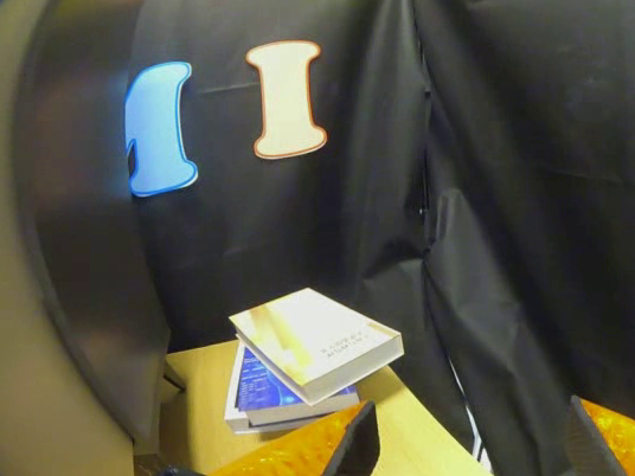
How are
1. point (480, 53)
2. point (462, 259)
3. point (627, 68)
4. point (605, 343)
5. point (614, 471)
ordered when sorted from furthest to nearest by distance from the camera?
point (462, 259) → point (480, 53) → point (605, 343) → point (627, 68) → point (614, 471)

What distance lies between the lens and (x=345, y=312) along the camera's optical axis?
0.590 meters

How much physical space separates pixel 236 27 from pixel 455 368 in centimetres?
106.4

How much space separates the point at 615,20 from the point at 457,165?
502 millimetres

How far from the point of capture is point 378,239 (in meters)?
0.872

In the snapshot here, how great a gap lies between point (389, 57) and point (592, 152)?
0.605m

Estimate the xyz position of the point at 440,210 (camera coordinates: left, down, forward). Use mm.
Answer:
(-283, -75, 844)

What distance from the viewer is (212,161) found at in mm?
750

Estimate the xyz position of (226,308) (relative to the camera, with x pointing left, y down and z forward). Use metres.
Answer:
(0.204, 0.162, 0.791)

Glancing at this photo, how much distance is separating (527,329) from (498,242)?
22.1cm

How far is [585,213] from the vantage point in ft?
1.493

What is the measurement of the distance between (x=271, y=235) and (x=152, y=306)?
0.342m

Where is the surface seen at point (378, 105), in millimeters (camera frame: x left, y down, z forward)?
(-125, -359, 857)

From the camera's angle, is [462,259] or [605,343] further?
[462,259]

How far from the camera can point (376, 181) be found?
2.856 feet

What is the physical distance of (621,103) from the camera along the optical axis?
35.0 cm

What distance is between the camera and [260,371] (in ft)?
1.774

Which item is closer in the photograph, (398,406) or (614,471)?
(614,471)

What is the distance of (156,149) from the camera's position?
668mm

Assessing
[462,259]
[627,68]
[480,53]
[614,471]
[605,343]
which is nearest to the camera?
[614,471]

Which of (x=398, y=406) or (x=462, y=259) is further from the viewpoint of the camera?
(x=462, y=259)

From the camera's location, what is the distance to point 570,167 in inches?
18.38

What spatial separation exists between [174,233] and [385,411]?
0.537 meters
